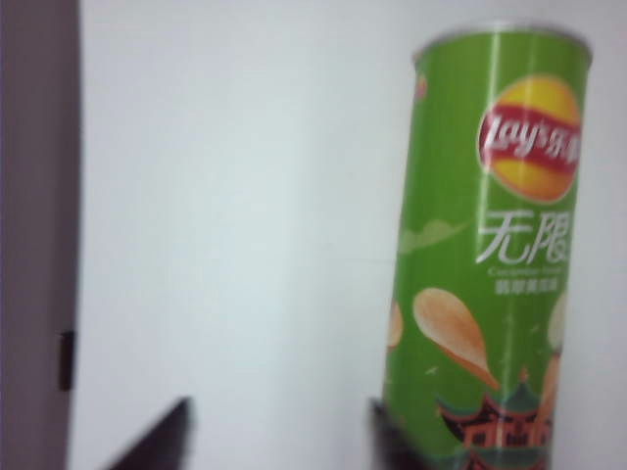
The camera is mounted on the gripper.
Q: Up or down, going by the wrist camera, to point the end effector at the tub located at [495, 246]?
A: down
B: up
A: B
Q: State whether the tub located at [495, 246] appears left or right of the gripper.
A: left
B: right
A: B
